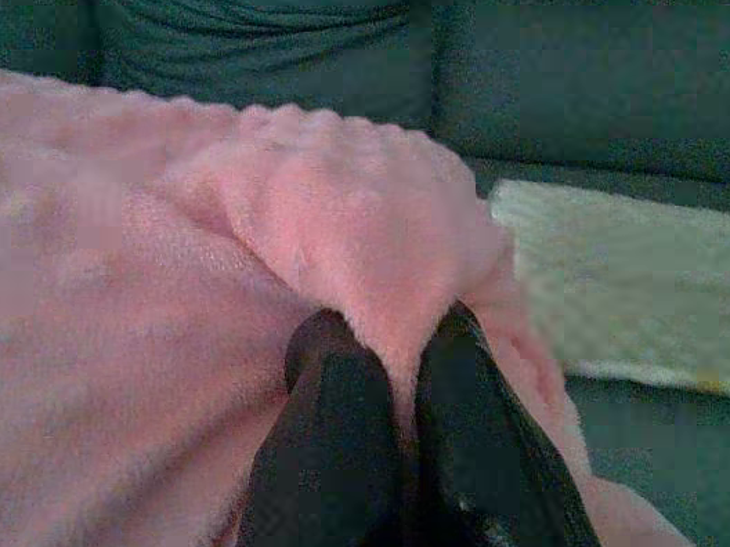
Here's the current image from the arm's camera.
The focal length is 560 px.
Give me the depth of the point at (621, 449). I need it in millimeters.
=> 422 mm
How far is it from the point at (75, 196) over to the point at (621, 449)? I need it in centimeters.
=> 42.5 cm
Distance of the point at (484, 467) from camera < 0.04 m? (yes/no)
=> no
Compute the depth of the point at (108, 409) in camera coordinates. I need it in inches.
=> 3.3 in
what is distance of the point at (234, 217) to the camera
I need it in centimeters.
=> 10.6 cm
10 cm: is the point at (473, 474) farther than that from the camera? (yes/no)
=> no
